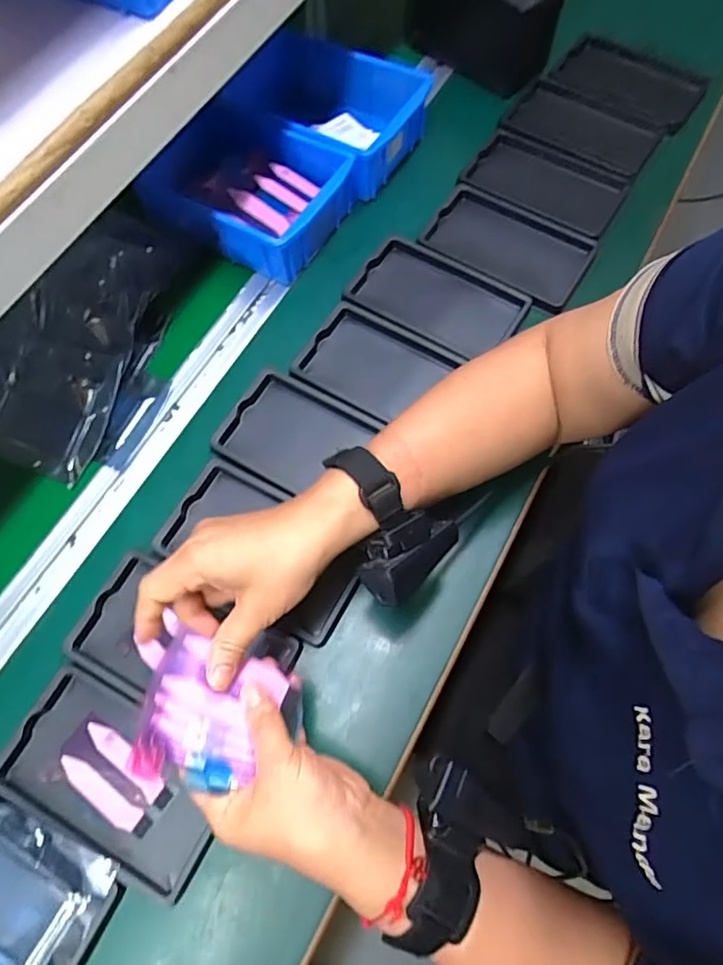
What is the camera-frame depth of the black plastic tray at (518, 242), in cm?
57.4
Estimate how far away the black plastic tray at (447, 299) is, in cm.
54.9
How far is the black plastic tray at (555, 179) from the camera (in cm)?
60.6
